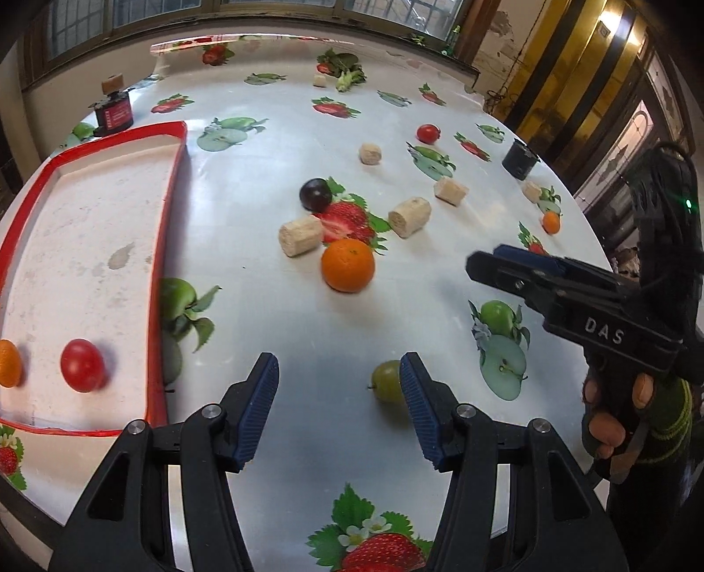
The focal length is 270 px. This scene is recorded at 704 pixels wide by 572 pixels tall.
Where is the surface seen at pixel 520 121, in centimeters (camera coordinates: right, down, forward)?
(98.9, -90.8, 101.4)

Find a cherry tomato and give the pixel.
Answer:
(82, 365)

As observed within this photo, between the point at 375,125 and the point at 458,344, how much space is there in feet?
1.079

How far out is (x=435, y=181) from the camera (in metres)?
0.299

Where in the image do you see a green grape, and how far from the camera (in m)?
[385,381], 0.145 m

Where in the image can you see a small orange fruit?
(8, 363)

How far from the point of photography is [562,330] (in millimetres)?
88

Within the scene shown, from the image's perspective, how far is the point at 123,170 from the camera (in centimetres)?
20.3

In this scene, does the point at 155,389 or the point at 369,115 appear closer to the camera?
the point at 155,389

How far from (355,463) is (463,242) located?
22.1cm

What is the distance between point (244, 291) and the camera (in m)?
0.172

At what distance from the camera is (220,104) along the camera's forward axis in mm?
308

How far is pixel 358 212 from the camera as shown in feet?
0.773

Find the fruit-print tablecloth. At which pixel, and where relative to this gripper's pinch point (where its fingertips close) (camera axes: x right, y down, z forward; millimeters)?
(273,145), offset (-72, -193, 135)

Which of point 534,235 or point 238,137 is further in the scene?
point 534,235

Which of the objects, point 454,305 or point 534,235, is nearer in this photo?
point 454,305

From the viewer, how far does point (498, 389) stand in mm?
175

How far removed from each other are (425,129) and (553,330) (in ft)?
1.178

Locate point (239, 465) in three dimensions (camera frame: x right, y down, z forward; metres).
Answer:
(-0.028, 0.051, 0.062)

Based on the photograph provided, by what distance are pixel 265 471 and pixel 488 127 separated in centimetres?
77.5

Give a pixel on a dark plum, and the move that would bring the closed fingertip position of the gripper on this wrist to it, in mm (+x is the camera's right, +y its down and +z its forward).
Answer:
(315,195), offset (-18, -110, 78)

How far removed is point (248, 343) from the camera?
15.5cm

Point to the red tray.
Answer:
(170,207)
